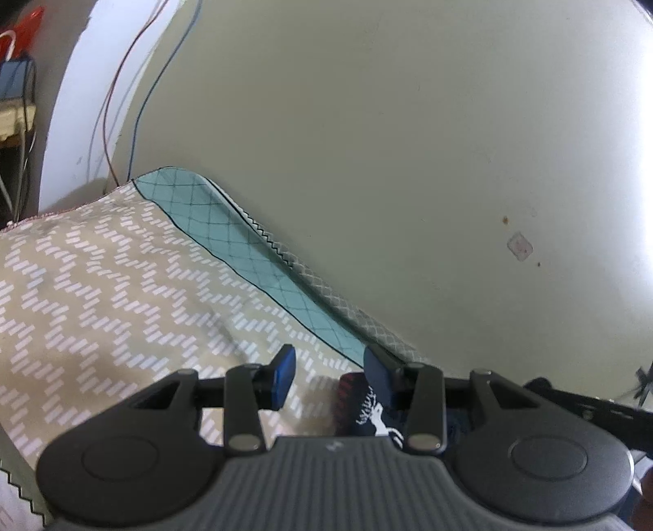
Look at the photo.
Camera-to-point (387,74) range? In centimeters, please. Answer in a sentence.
Along the camera's viewing axis, point (387,74) is 28.7 cm out.

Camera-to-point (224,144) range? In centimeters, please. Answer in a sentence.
Along the camera's viewing axis, point (224,144) is 35.3 cm out.

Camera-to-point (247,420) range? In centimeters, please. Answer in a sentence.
Along the camera's viewing axis, point (247,420) is 6.7 cm out.

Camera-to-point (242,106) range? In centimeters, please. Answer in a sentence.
Along the camera's viewing axis, point (242,106) is 33.0 cm out.

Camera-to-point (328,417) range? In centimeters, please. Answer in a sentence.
Along the camera's viewing axis, point (328,417) is 24.2 cm out.

